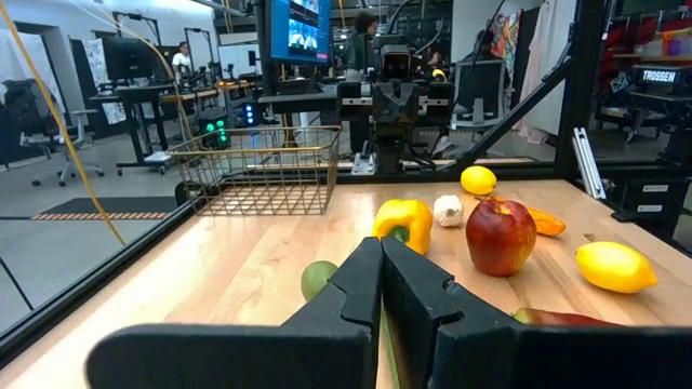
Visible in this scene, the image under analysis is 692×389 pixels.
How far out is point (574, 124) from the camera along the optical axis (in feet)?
2.24

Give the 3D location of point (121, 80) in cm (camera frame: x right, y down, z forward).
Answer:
(-254.6, -132.0, 388.8)

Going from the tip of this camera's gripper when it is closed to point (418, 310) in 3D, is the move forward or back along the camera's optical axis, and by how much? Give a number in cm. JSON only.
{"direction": "back", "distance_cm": 4.0}

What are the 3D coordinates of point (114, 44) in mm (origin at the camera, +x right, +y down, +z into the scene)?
(-2410, -1575, 3558)

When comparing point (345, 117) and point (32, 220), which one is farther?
point (32, 220)

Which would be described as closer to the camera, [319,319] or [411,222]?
[319,319]

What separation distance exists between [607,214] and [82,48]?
617.5 cm

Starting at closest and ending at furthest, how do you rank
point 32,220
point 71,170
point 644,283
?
point 644,283, point 32,220, point 71,170

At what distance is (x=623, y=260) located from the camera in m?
0.35

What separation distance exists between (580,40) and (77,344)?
0.86 metres

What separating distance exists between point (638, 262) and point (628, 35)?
5657mm

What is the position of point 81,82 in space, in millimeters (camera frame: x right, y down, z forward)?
(-3672, -1589, 4763)

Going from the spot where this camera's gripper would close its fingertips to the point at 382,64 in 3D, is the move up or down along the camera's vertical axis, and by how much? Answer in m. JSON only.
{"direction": "up", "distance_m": 0.238}

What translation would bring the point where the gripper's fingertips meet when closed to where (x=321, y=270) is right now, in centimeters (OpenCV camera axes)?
(-3.8, 5.7, 25.6)

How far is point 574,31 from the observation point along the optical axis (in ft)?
2.07

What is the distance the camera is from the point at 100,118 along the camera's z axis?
4.87 meters

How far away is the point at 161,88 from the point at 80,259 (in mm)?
2494

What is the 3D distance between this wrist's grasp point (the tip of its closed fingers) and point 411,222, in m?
0.33

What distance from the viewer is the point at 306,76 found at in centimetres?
157.6

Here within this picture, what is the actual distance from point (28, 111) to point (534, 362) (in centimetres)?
562.5

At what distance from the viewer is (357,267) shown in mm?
82

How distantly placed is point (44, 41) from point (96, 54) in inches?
21.98

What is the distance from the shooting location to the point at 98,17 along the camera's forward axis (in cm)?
461.6

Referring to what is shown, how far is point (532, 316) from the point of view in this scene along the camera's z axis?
297mm

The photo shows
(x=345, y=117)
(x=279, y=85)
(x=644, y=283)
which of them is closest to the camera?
(x=644, y=283)

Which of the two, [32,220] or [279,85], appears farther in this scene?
[32,220]

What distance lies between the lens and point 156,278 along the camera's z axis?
444 mm
